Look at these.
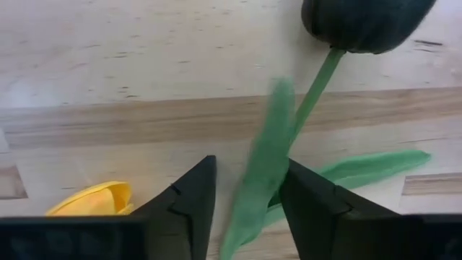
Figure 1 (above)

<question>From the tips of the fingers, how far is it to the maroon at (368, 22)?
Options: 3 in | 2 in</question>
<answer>3 in</answer>
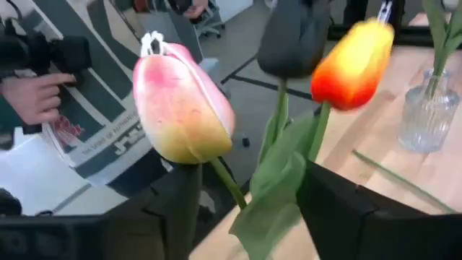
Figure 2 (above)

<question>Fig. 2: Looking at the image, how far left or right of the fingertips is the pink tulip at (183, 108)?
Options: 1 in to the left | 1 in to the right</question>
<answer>1 in to the left</answer>
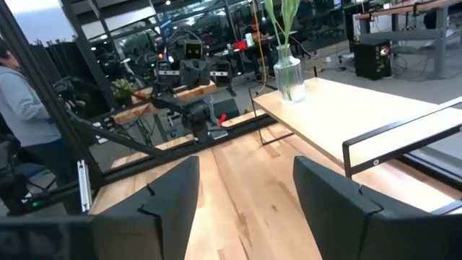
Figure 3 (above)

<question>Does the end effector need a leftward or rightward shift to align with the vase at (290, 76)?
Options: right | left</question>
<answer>right</answer>
